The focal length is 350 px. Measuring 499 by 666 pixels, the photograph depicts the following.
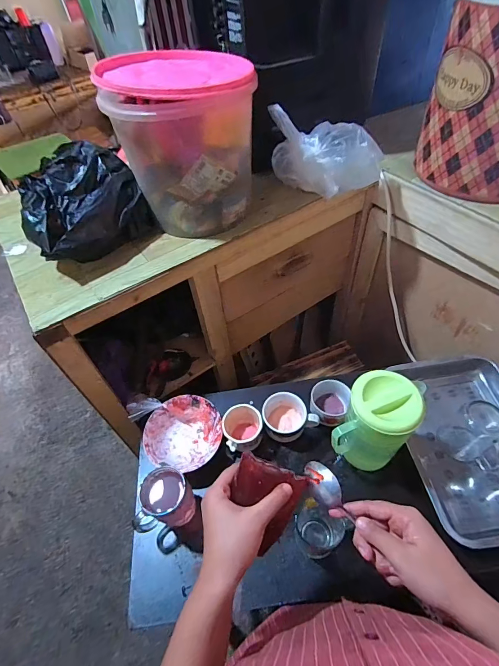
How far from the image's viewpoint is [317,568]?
59.3cm

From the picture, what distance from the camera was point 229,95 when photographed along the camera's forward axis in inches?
21.07

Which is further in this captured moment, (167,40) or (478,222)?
(167,40)

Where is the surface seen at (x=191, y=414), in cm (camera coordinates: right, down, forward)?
(-12.3, 17.2, 73.6)

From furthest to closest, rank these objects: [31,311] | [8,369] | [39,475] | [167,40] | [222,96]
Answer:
[8,369], [39,475], [167,40], [31,311], [222,96]

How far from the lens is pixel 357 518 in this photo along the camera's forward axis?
1.225 ft

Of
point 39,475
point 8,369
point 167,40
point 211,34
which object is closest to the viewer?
point 211,34

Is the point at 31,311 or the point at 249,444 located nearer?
the point at 31,311

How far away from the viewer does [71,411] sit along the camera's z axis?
1692 millimetres

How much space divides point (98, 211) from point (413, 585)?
2.212ft

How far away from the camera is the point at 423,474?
623 millimetres

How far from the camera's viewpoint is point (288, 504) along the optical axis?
0.390m

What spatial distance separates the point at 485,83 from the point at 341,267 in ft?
1.704

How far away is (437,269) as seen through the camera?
823 mm

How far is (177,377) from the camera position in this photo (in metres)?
0.867

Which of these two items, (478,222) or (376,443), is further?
(478,222)

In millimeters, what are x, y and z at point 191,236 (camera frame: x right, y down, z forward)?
(-114, -189, 678)

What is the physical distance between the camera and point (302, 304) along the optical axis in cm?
107.5

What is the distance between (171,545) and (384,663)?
458 millimetres

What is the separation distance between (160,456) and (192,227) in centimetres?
45.4

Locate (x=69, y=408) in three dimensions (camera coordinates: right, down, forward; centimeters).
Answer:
(-88.0, 36.9, 170.2)

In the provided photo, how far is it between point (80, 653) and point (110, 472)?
0.569m

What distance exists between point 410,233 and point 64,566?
157.0 centimetres
